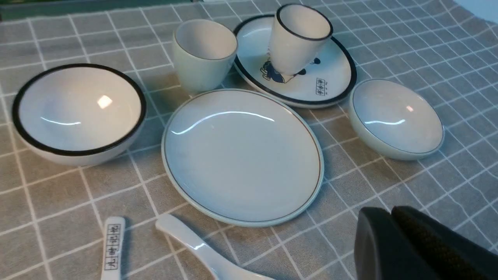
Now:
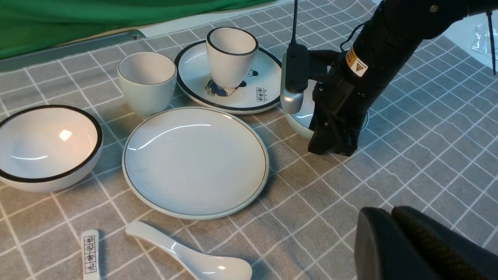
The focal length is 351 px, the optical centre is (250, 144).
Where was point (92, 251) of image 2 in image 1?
[115, 243]
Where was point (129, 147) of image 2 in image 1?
[172, 129]
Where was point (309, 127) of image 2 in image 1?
[377, 137]
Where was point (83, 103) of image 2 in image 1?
[126, 65]
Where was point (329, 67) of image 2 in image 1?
moved
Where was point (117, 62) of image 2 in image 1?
[170, 24]
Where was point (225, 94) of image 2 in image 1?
[282, 80]
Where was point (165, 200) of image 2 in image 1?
[203, 195]
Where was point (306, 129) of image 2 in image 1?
[373, 137]
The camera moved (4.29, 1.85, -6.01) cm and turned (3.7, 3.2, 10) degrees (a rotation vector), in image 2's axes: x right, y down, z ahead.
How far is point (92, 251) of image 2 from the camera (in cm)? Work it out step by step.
Same point in image 1: (115, 243)
Lens distortion: small
Corrected for the turn = (115, 243) rotated by (-3.7, -3.2, -10) degrees = (111, 295)
Parallax in y = 295 - 251 = 44 px
Pixels from centre = 295 - 144 = 151 px
Depth = (focal length * move down - pixels from centre * move ahead) / parallax = (351 * 1.85 - 151 * (-6.01)) / 44 = (649.35 - (-907.51)) / 44 = 1556.86 / 44 = 35.4 cm
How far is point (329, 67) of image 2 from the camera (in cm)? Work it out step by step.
Same point in image 1: it moved, so can't triangulate
Depth ≈ 41.7 cm
